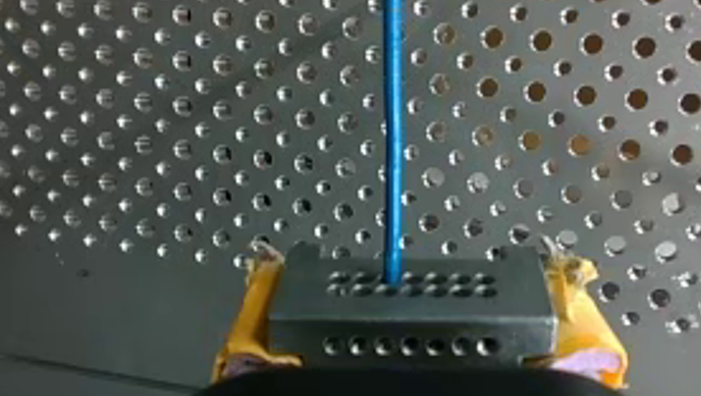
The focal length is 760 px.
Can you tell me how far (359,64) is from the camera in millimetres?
351

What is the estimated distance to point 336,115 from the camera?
0.36 meters

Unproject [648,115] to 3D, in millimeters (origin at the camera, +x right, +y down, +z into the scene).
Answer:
(124, -34, 312)

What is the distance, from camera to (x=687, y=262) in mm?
315

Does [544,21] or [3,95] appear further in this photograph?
[3,95]

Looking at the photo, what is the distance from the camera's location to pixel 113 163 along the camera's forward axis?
403 millimetres

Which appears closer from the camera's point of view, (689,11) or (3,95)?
(689,11)

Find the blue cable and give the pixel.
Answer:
[394,90]

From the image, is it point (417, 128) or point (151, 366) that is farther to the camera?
point (151, 366)

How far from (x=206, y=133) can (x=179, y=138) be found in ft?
0.04

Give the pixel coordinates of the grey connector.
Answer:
(407,295)

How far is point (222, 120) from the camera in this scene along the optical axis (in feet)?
1.24

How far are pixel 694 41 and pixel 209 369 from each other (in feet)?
0.92

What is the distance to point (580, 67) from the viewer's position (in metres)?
0.32

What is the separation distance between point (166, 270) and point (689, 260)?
0.25m

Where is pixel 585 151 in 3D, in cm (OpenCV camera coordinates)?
(10.1, -2.0, 32.6)

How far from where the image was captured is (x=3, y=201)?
431 mm

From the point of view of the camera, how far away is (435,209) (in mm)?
351
